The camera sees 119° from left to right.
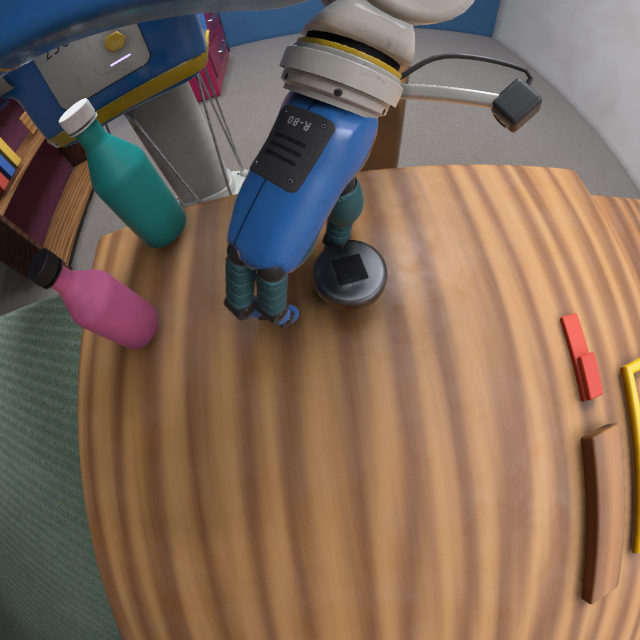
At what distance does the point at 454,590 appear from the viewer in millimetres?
160

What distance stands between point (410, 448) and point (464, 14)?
144.83 inches

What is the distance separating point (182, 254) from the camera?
0.281 metres

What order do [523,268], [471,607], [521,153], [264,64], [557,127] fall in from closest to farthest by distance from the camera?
1. [471,607]
2. [523,268]
3. [521,153]
4. [557,127]
5. [264,64]

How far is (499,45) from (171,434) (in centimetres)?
376.6

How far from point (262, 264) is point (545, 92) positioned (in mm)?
2858

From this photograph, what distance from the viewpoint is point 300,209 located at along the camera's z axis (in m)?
0.139

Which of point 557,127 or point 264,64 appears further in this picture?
point 264,64

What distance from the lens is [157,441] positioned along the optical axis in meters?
0.223

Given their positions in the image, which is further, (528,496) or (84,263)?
(84,263)

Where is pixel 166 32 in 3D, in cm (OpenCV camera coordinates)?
(-20.9, -39.1, 25.0)

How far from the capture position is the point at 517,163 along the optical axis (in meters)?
1.210

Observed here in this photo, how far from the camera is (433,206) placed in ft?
0.897

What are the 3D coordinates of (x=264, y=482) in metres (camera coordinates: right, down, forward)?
(-0.042, 0.122, 0.207)

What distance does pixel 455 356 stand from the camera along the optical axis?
225 mm

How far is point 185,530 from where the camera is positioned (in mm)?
195

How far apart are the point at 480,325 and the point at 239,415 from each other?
20.7 cm

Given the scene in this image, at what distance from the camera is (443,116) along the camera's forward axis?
135.6 centimetres

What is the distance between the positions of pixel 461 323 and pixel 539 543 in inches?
8.24

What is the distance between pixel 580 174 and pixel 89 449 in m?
2.187

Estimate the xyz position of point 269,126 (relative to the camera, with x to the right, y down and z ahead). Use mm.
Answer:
(-271, -1040, 1415)

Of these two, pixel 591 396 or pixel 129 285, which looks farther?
pixel 129 285

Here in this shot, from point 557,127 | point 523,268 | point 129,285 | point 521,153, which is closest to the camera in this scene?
point 523,268
